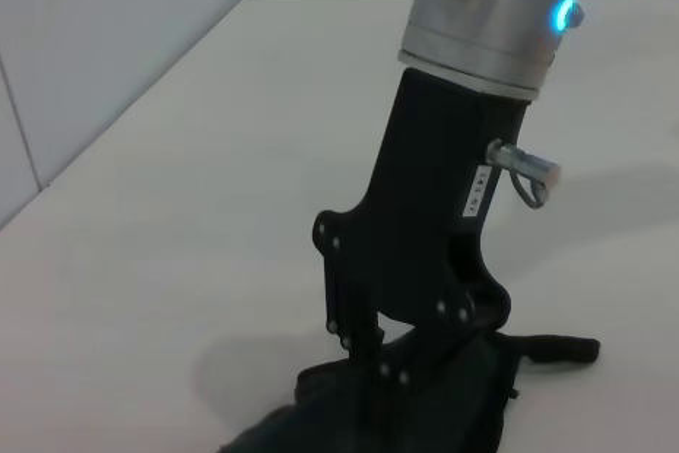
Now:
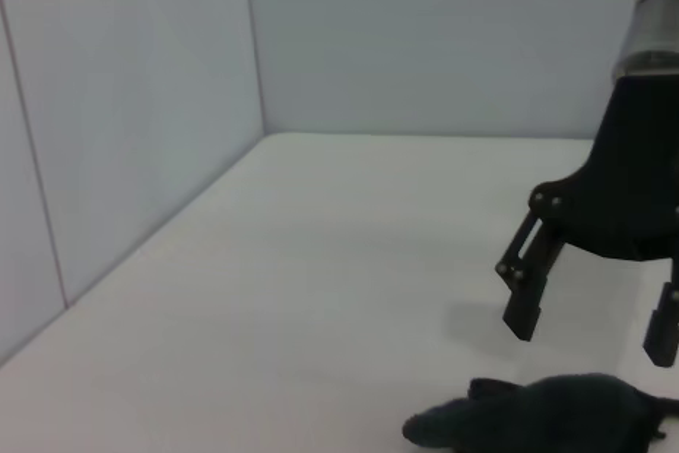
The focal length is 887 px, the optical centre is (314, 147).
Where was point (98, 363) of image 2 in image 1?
[78, 248]
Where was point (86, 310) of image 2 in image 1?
[61, 192]
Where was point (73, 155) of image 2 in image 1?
[32, 23]
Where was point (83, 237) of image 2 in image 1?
[51, 114]
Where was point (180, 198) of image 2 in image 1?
[154, 68]
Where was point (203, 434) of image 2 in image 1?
[197, 320]
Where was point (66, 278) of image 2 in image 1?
[36, 158]
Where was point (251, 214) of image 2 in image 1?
[232, 83]
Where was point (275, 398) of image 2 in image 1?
[271, 279]
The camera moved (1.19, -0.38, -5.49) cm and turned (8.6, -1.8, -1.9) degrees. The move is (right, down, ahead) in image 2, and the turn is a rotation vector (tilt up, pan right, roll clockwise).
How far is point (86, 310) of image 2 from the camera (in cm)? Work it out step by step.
In image 1: (61, 192)
Lens distortion: small
With the camera's turn undone = (61, 192) rotated by (-8.6, 1.8, 1.9) degrees = (83, 318)
Disparity in y = 318 - 310 = 8 px, too small to triangulate
Depth by eye ≈ 66.3 cm
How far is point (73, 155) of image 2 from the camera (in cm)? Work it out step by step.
In image 1: (32, 23)
Lens distortion: small
With the camera's turn undone = (32, 23) rotated by (-8.6, 1.8, 1.9) degrees = (67, 149)
Disparity in x = 67 - 73 = -6 px, too small to triangulate
Depth by eye ≈ 66.0 cm
